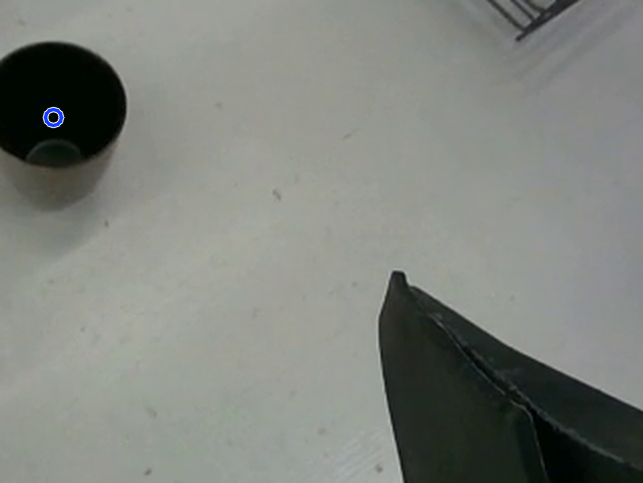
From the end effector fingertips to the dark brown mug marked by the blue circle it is 295mm.
